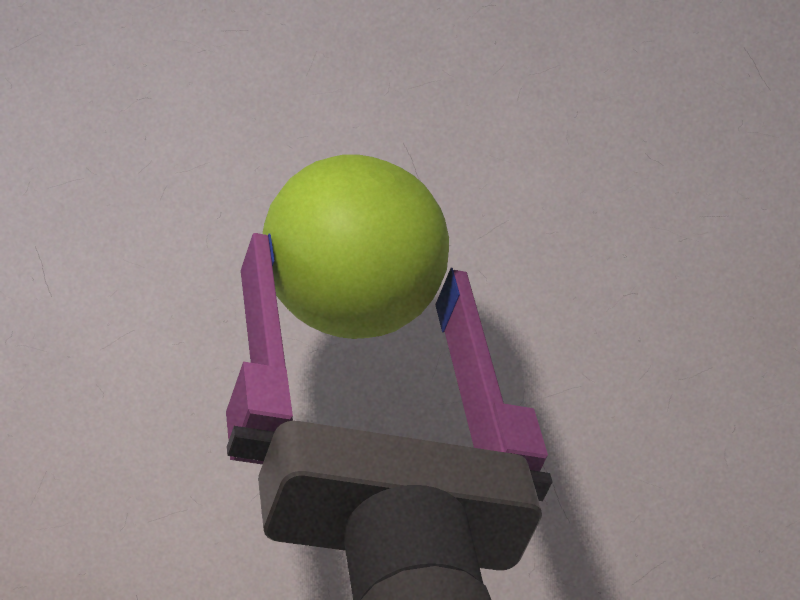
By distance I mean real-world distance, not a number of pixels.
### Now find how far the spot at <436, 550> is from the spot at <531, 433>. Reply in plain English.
The real-world distance between the spot at <531, 433> and the spot at <436, 550> is approximately 0.099 m.

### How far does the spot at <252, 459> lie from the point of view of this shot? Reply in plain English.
The camera sees the spot at <252, 459> at a depth of 0.627 m.

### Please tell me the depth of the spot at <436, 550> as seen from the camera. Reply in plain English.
The camera sees the spot at <436, 550> at a depth of 0.578 m.

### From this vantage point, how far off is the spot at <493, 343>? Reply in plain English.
From the viewpoint of this photo, the spot at <493, 343> is 0.854 m away.

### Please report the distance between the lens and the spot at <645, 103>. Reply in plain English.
Along the camera's viewing axis, the spot at <645, 103> is 0.930 m out.

